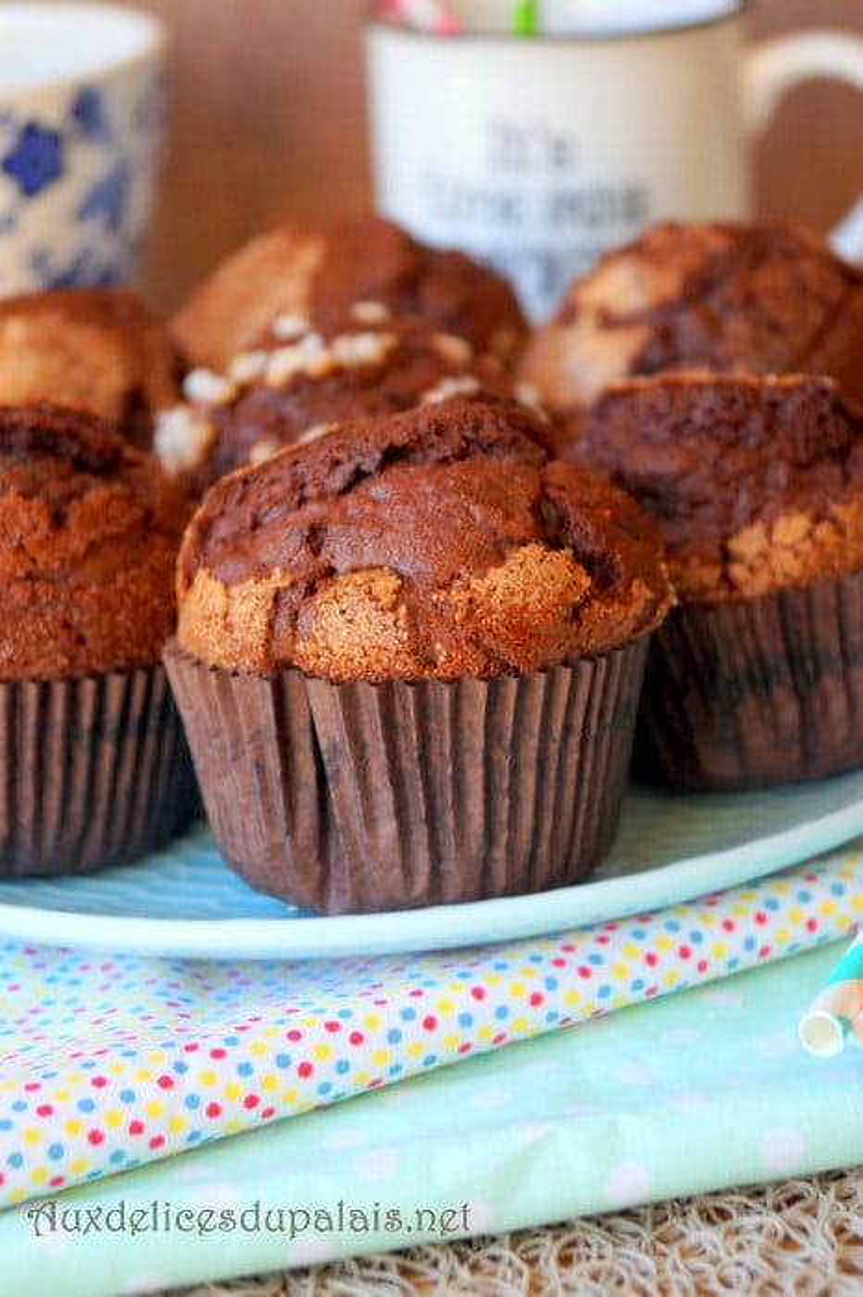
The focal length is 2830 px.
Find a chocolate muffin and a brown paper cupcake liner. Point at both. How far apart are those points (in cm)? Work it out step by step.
Chocolate muffin: at (415, 662), depth ~ 40.1 cm
Brown paper cupcake liner: at (410, 779), depth ~ 40.6 cm
Gap across the image ~ 1.7 cm
Depth gap = 40.6 - 40.1 = 0.5 cm
Distance = sqrt(gap across the image**2 + depth gap**2) = sqrt(1.7**2 + 0.5**2) = 1.8 cm
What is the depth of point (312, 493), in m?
0.415
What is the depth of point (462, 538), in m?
0.403
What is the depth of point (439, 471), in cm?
41.1
